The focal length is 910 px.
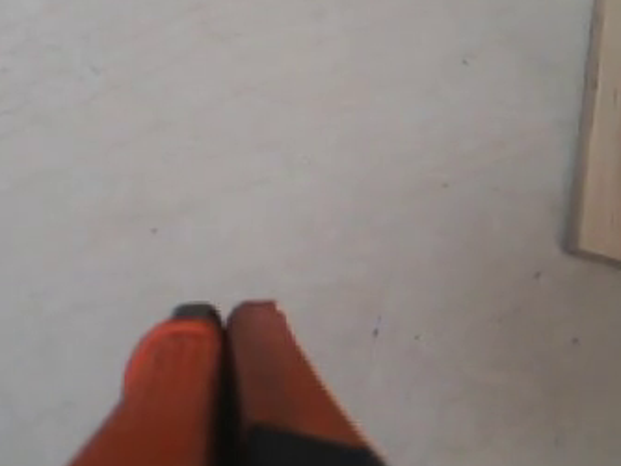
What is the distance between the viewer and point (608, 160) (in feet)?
0.804

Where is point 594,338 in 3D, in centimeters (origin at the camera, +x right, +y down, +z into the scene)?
(7.0, 2.5, 24.2)

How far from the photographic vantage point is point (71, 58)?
224mm

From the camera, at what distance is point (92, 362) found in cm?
21.4

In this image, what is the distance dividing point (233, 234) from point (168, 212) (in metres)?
0.017

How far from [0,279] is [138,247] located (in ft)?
0.108

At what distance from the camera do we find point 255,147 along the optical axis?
0.759 ft

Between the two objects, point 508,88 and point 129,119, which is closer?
point 129,119

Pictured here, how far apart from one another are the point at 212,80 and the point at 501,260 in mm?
86

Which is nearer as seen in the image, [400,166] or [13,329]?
[13,329]

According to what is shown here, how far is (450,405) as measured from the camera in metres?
0.231

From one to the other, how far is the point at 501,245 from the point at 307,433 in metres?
0.162

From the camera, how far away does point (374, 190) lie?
23.6cm

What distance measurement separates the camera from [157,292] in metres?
0.220

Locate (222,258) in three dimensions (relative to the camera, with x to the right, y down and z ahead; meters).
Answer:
(-0.022, 0.006, 0.225)

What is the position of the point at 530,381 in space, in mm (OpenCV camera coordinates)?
(53, 35, 236)

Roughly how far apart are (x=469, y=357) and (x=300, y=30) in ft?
0.305

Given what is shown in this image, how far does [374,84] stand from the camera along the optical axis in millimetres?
241

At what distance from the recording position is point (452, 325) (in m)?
0.234

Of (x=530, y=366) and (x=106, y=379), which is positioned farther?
(x=530, y=366)

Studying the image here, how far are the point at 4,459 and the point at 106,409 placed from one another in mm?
24
